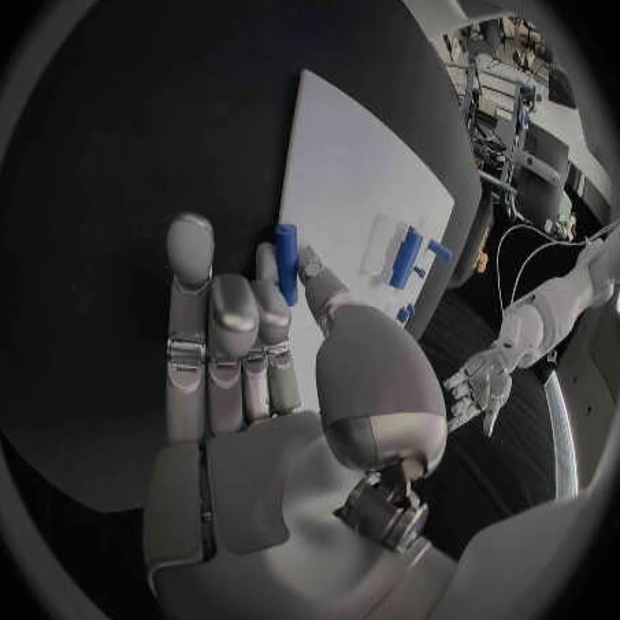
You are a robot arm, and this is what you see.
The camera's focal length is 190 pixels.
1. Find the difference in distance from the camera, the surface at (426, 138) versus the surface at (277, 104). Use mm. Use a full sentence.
The extra depth of the surface at (426, 138) over the surface at (277, 104) is 84 millimeters.
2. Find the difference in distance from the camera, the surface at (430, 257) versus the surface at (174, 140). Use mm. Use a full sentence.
The extra depth of the surface at (430, 257) over the surface at (174, 140) is 265 millimeters.
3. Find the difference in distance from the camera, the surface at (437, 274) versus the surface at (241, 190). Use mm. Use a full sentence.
The extra depth of the surface at (437, 274) over the surface at (241, 190) is 352 millimeters.
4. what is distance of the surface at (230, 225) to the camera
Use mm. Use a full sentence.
The camera is separated from the surface at (230, 225) by 105 millimeters.
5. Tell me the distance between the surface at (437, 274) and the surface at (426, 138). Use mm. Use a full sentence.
A string stretched from the surface at (437, 274) to the surface at (426, 138) would measure 366 millimeters.
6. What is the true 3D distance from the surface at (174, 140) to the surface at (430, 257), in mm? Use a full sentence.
The real-world distance between the surface at (174, 140) and the surface at (430, 257) is approximately 413 millimeters.
